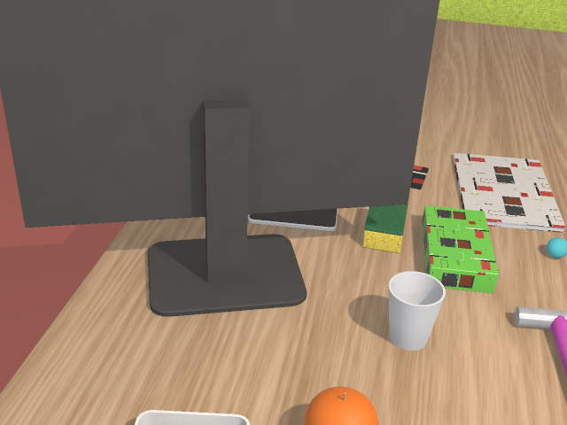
Q: Please tell me whether the box located at x=459, y=249 or the monitor located at x=213, y=125 is farther from the camera.
A: That's the box.
Q: What's the depth of the ball located at x=556, y=247 in this frame? Roughly is fine.
A: Close to 112 centimeters.
Q: distance camera the cup located at x=411, y=317
Roughly is fine.
A: Close to 91 centimeters.
Q: Depth of the surface at x=392, y=211 from the viewer? Roughly is fine.
A: Estimated at 117 centimeters.
Q: How far does the cup located at x=411, y=317 sit from the box located at x=459, y=249? Roughly is fine.
A: My estimate is 22 centimeters.
Q: Tell me whether the surface at x=421, y=178 is closer to the camera than the surface at x=442, y=228. Yes or no?
A: No
